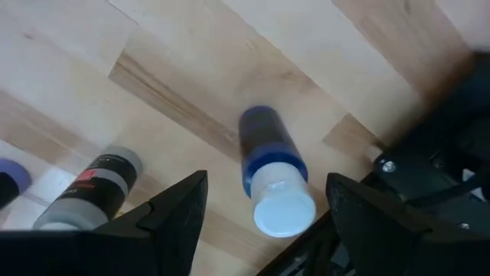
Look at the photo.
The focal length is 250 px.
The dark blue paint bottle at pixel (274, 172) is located 0.2 in from the end effector's fingertips.
